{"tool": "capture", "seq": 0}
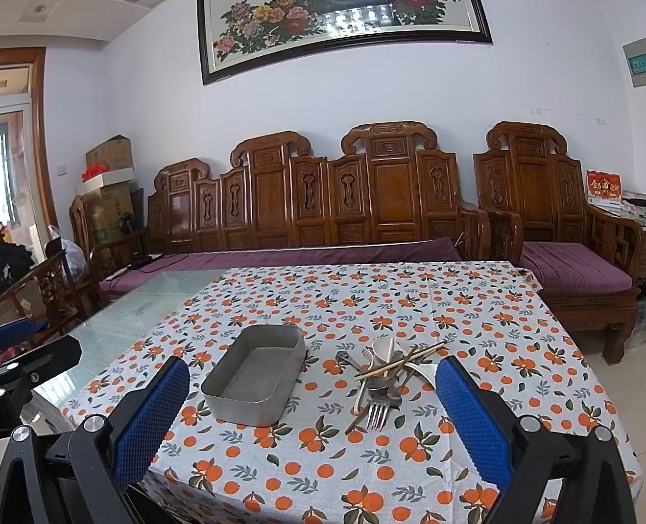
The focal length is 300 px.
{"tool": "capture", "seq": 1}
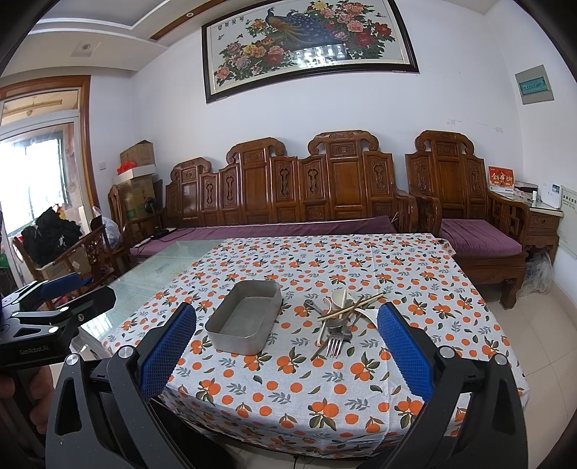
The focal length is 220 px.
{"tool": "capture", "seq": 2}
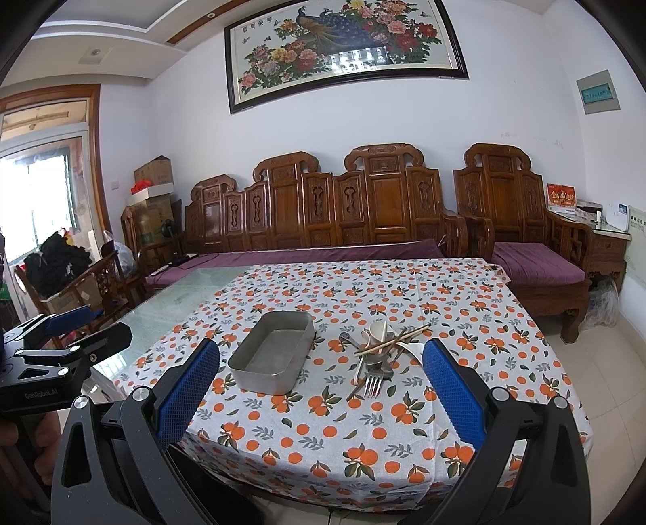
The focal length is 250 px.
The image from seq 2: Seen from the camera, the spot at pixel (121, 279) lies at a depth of 4 ft.
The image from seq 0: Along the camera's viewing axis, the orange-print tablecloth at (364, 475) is 1 ft out.
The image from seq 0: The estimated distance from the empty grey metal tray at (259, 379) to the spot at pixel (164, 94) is 7 ft.
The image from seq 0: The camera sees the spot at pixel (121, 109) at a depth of 6 ft.
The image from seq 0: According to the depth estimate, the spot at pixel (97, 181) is 5 ft from the camera.
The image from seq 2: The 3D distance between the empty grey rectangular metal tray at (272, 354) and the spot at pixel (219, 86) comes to 7 ft.
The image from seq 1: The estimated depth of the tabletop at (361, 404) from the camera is 1 ft.
